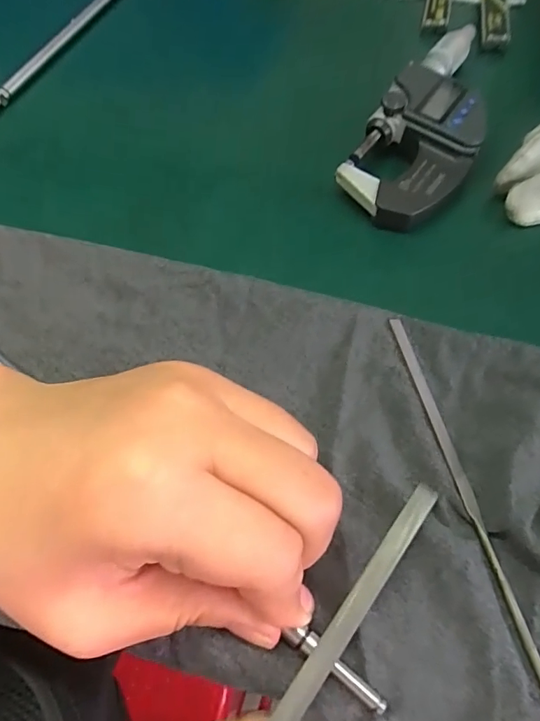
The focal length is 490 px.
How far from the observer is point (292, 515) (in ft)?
0.386

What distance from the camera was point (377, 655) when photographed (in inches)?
5.50

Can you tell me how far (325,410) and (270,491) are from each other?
0.216 feet

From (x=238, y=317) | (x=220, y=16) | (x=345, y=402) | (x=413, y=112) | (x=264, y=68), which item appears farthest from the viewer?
(x=264, y=68)

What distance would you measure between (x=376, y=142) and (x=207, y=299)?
127 millimetres

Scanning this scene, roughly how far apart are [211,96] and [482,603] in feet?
1.634

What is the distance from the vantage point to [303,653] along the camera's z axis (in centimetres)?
13.9

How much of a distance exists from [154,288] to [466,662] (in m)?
0.171

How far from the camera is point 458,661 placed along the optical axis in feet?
0.458

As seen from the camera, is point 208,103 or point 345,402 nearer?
point 345,402

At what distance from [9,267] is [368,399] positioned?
168 millimetres

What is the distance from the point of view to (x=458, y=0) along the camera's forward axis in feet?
1.072

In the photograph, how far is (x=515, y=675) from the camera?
0.135 m

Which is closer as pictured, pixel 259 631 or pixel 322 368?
pixel 259 631

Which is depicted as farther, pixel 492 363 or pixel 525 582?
pixel 492 363

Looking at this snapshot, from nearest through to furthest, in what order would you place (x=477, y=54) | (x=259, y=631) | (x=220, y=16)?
(x=259, y=631)
(x=477, y=54)
(x=220, y=16)

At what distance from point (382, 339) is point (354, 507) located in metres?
0.068

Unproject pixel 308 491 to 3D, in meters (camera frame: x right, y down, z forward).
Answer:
(0.009, 0.032, 0.119)

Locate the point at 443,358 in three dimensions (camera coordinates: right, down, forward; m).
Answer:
(0.068, -0.001, 0.190)

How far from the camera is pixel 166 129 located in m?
0.542

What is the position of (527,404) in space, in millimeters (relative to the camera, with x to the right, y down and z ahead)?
(92, 16, 173)

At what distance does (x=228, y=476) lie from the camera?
0.114 m

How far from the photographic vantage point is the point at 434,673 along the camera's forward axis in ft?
0.454
